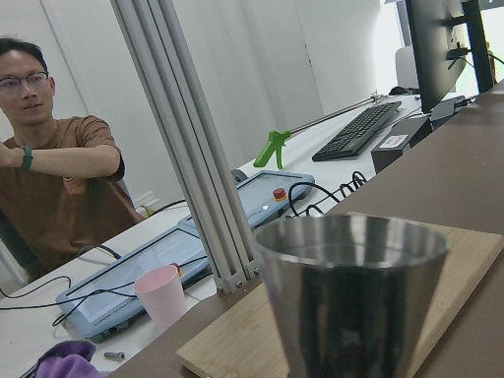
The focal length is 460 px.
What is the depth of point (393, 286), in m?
0.092
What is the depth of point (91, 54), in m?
2.373
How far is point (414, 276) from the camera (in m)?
0.093
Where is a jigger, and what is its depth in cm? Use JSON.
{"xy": [349, 280], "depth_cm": 9.1}
